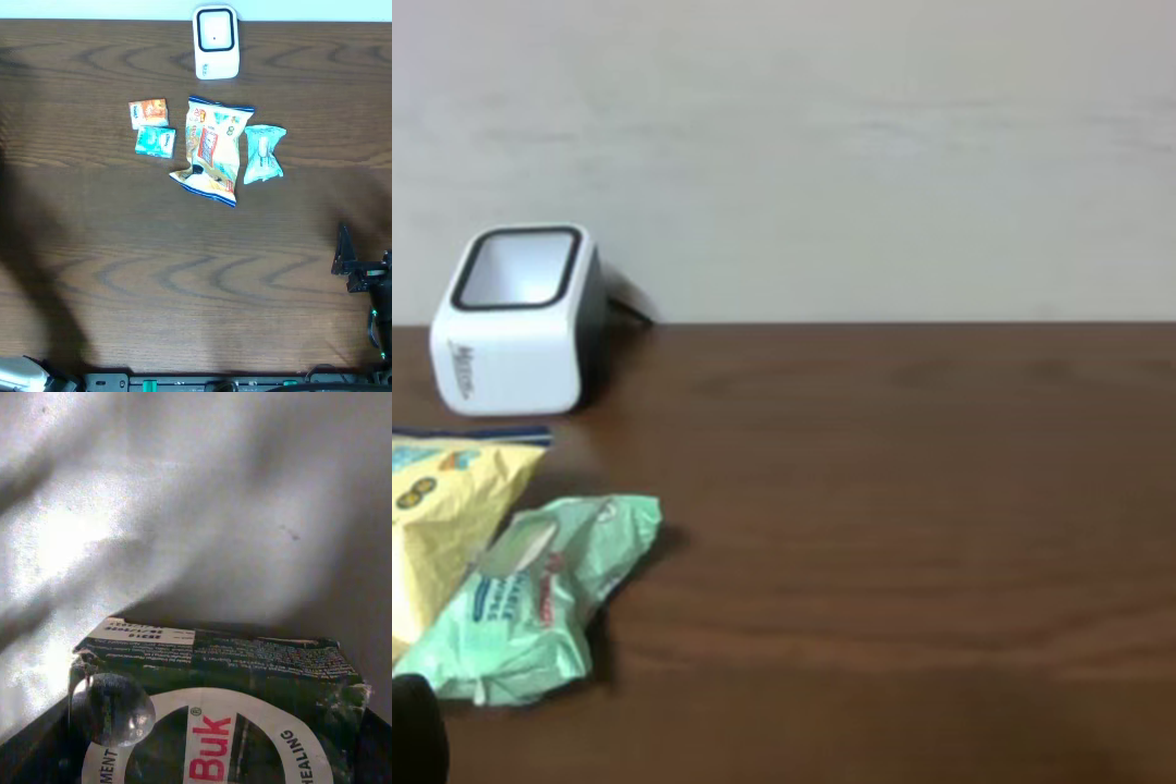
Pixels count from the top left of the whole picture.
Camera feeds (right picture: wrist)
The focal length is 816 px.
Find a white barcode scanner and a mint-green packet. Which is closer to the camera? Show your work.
White barcode scanner: pixel (518, 319), depth: about 48.2 cm
Mint-green packet: pixel (538, 602), depth: about 30.6 cm
Compare the depths: 30.6 < 48.2
Answer: mint-green packet
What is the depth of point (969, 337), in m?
0.594
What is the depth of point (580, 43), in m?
0.534
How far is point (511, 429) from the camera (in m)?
0.489
